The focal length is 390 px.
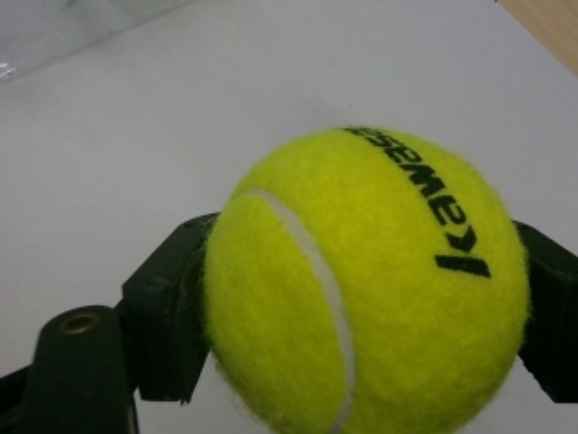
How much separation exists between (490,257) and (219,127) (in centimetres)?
20.9

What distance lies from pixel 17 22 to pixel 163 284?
279mm

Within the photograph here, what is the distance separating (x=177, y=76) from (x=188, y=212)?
0.299ft

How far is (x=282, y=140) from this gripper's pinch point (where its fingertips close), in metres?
0.146

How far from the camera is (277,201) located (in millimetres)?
65

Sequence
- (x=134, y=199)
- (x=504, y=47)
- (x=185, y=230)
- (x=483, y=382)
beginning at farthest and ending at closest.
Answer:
(x=504, y=47), (x=134, y=199), (x=185, y=230), (x=483, y=382)

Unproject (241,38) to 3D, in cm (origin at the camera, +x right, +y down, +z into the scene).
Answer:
(-3.2, -11.9, 26.6)

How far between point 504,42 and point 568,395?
282 mm

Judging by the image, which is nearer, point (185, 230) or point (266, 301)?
point (266, 301)

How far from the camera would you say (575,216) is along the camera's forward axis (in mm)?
238

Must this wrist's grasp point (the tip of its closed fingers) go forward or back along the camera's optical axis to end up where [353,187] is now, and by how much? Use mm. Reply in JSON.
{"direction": "back", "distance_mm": 49}

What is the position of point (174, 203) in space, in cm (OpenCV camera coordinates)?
(-6.5, -0.8, 23.1)

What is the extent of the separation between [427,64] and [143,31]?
0.630 feet

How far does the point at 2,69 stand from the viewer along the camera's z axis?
0.251m

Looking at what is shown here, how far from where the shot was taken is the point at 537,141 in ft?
0.828

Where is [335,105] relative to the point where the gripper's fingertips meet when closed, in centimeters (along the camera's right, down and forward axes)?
(1.3, -7.9, 14.2)

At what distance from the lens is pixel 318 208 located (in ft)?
0.202

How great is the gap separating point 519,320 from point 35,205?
245mm

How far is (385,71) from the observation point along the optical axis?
0.863ft

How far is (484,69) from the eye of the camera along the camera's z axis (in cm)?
26.7

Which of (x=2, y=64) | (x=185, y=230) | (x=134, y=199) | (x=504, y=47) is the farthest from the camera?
(x=504, y=47)

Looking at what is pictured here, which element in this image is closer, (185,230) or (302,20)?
(185,230)

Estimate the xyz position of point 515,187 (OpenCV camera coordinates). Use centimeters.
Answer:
(14.6, -1.9, 24.2)

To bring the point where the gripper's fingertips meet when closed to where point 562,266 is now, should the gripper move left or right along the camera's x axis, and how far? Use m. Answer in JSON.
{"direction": "right", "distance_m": 0.035}

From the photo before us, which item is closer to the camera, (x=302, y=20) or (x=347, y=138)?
(x=347, y=138)

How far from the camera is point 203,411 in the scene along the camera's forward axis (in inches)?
7.88

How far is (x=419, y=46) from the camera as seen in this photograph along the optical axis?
27.1 centimetres
